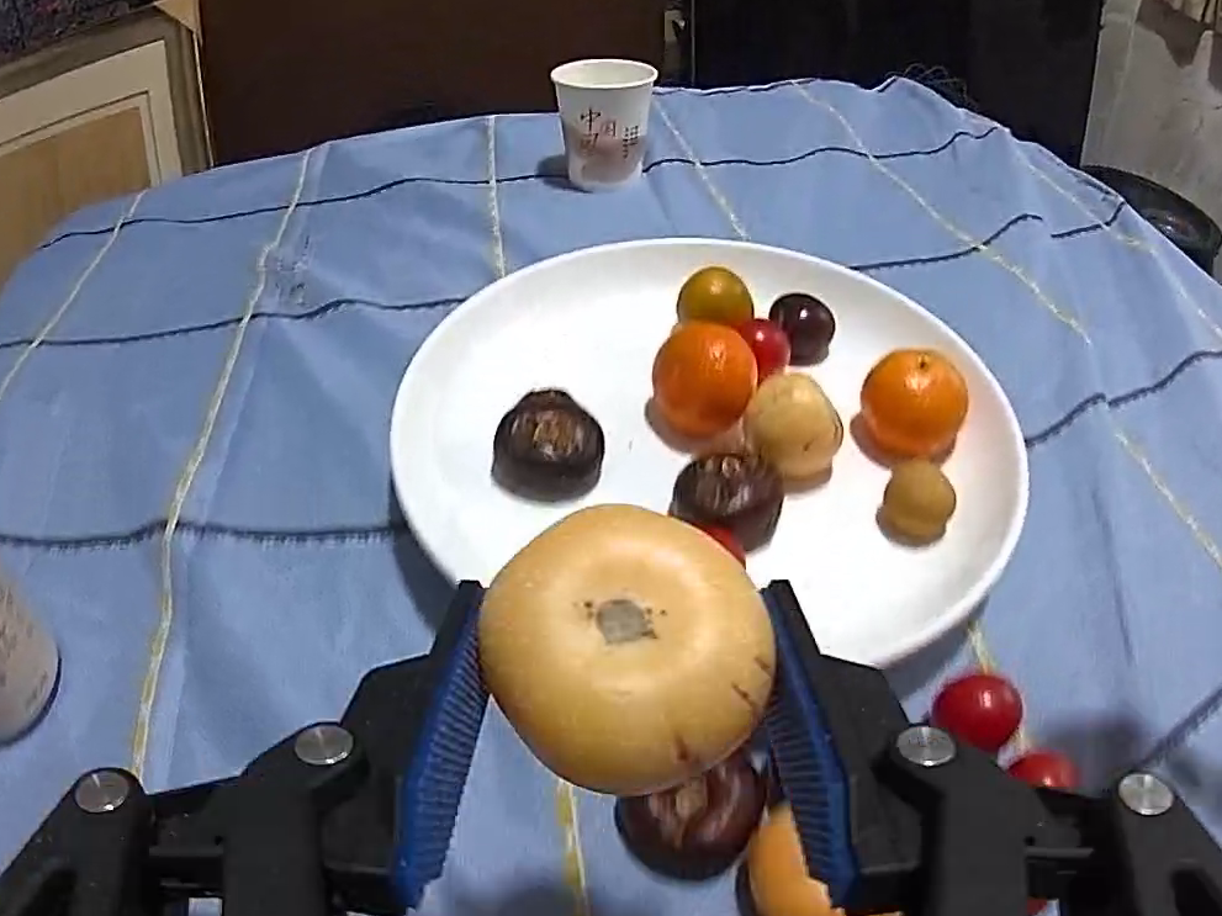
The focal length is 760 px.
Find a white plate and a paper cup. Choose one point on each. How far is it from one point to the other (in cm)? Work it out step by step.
White plate: at (581, 323), depth ≈ 37.1 cm
Paper cup: at (602, 95), depth ≈ 46.9 cm
Difference across the image ≈ 16.6 cm
Depth difference = 46.9 - 37.1 = 9.8 cm
Distance = √(difference across the image² + depth difference²) = √(16.6² + 9.8²) = 19.3 cm
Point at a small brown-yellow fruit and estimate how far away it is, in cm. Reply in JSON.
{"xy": [916, 507], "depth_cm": 26.6}
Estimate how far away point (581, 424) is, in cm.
29.6
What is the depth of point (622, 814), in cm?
20.0
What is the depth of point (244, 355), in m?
0.378
